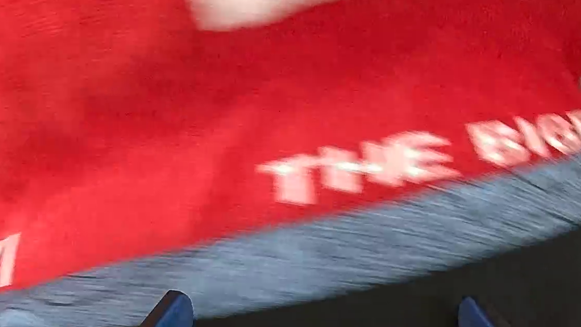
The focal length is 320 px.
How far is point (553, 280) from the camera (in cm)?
10.9
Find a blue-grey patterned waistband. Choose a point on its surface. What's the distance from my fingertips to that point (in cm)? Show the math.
Where the fingertips would meet: at (320, 283), depth ≈ 13.1 cm
Blue-grey patterned waistband: at (454, 224), depth ≈ 12.4 cm
Ahead = object depth - fingertip depth = 12.4 - 13.1 = -0.7 cm
Right of the fingertips ≈ 5.5 cm
Down from the fingertips ≈ -2.5 cm
Total distance = √(ahead² + right² + down²) = √((-0.7)² + 5.5² + (-2.5)²) = 6.1 cm
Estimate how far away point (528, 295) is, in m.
0.11
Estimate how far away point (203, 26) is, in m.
0.13
